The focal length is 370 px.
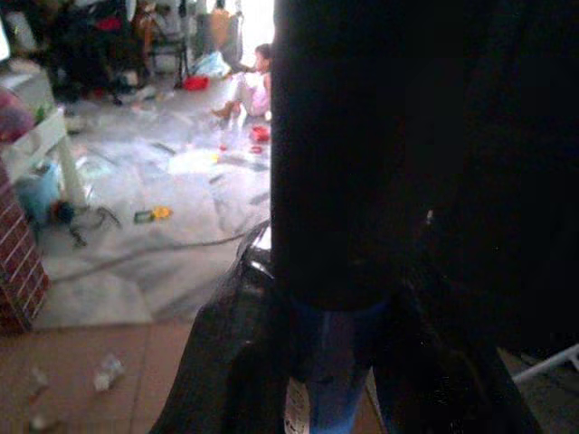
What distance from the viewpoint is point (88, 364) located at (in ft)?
2.948

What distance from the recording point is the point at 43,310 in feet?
3.373

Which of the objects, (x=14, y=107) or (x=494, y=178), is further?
(x=14, y=107)

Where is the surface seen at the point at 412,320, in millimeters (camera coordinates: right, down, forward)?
(21, 19, 64)

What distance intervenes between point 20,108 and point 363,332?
1283 mm

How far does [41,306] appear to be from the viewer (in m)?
1.025

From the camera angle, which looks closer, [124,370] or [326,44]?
[326,44]

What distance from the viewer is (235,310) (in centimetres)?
6.1

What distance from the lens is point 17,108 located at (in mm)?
1033

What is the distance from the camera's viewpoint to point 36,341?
37.11 inches

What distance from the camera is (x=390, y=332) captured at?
69mm

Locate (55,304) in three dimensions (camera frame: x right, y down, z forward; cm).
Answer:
(-67.2, 26.4, 105.0)

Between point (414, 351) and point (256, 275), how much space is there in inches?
1.19

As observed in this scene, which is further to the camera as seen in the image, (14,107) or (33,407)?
(14,107)

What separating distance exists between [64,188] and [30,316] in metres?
0.602

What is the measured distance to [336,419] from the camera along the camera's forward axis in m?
0.092

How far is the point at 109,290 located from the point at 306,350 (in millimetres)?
1191
